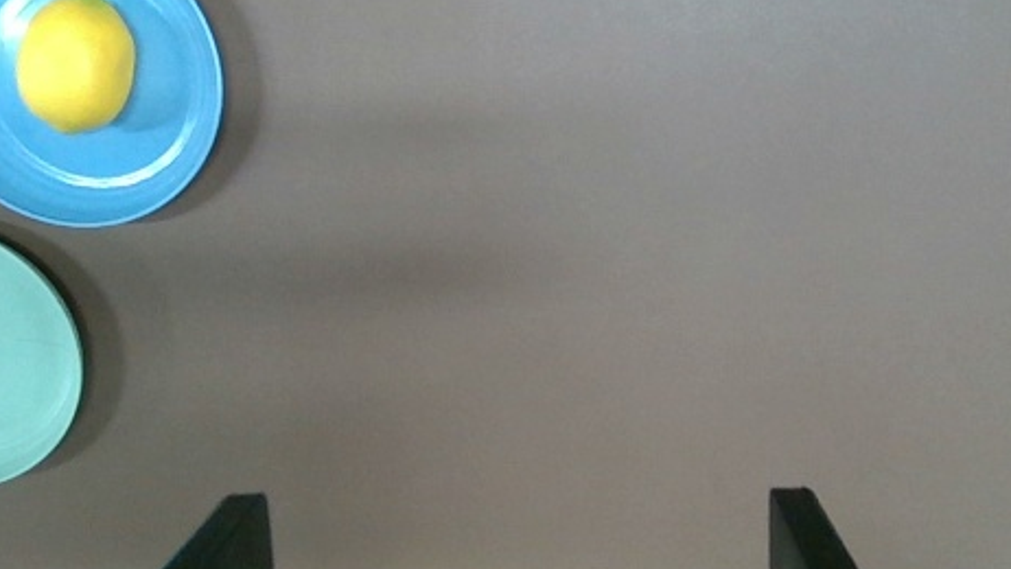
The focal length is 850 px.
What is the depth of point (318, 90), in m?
0.575
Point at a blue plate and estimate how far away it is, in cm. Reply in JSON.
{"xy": [114, 173], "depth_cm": 57.4}
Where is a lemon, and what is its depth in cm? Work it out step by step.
Position in the image: (75, 68)
Edges: (31, 110), (121, 20)
Apparent size = √((121 - 31)² + (110 - 20)²) = 127 px
Physical size ≈ 7.6 cm
Depth = focal length × physical size / apparent size = 850 × 7.6 / 127 = 50.9 cm
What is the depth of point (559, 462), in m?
0.624
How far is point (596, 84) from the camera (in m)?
0.573
